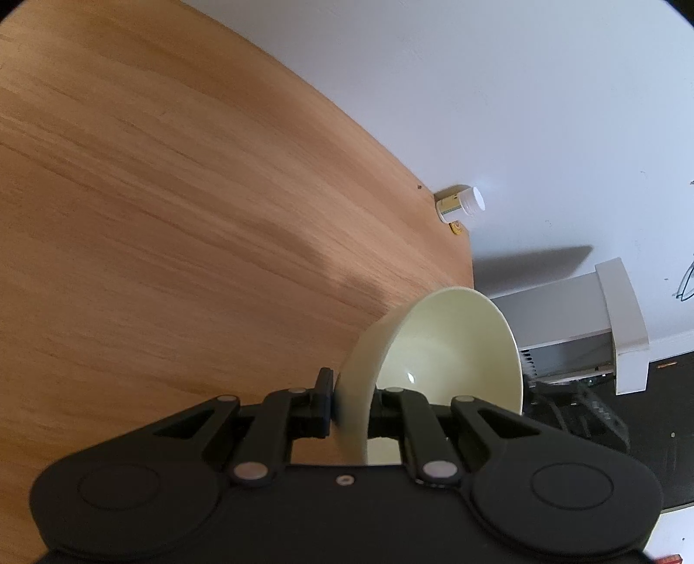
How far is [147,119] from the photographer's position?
0.565 ft

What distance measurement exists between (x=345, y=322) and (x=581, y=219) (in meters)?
0.49

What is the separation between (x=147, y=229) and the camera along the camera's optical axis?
0.17 m

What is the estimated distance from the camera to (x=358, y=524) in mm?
45

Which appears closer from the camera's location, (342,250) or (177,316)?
(177,316)

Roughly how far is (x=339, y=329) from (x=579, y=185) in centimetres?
43.8

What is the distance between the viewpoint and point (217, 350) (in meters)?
0.19

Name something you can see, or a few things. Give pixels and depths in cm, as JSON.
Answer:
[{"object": "pale cream bowl", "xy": [451, 347], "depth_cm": 17.9}, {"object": "small white-capped bottle", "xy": [460, 203], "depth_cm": 44.2}]

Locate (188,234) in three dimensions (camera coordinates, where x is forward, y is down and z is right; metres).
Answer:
(0.189, -0.039, -0.104)

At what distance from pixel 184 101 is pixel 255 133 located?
7.0 centimetres

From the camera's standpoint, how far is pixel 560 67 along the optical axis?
0.763ft

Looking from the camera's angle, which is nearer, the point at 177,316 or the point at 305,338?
the point at 177,316

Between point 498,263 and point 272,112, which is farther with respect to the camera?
point 498,263

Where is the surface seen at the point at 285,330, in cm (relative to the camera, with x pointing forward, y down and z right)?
(23.2, 2.6, -4.6)

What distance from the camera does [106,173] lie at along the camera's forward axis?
14.9cm

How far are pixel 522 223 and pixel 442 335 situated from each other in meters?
0.44

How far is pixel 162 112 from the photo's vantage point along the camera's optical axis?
18.2 cm

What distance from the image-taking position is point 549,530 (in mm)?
36
